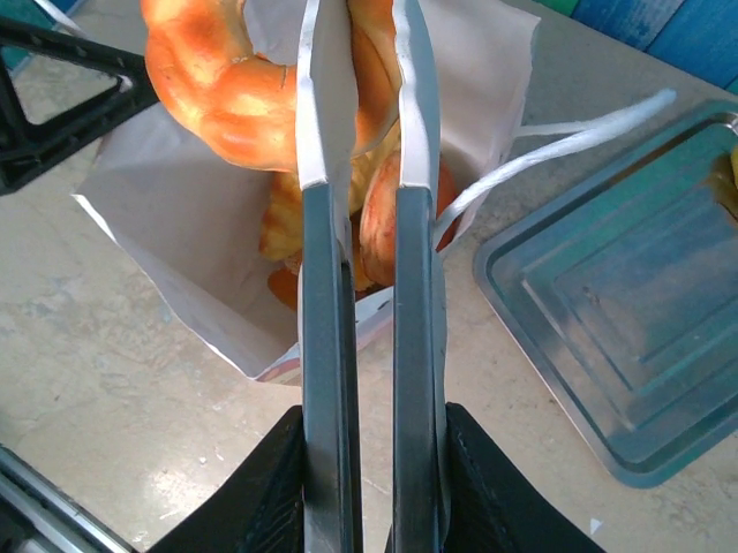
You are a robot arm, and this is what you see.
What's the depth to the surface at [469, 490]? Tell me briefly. Looks like 2.7 inches.
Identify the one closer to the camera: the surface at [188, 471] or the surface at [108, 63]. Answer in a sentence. Pretty sure it's the surface at [108, 63].
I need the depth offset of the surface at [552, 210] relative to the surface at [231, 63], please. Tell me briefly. Around 12.4 inches, I think.
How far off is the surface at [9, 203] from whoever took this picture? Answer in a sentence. I'd say 18.9 inches.
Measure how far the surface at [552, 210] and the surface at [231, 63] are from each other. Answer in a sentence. It comes to 15.3 inches.
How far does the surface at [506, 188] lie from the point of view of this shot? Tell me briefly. 18.4 inches.
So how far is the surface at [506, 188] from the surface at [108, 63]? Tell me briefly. Close to 14.9 inches.
